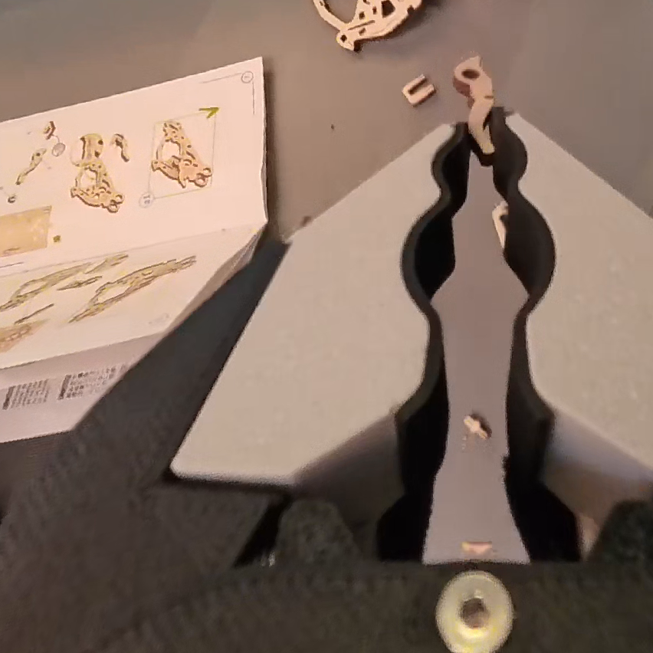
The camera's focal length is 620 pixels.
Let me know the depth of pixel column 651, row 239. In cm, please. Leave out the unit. 8.5
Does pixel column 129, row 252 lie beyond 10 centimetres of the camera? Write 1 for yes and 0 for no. 1
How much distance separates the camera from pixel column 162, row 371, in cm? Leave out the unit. 8.4
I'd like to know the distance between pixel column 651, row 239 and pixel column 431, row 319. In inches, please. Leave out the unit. 1.4
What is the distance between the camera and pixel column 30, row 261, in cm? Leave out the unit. 34.4
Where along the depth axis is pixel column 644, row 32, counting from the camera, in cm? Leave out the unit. 23.6
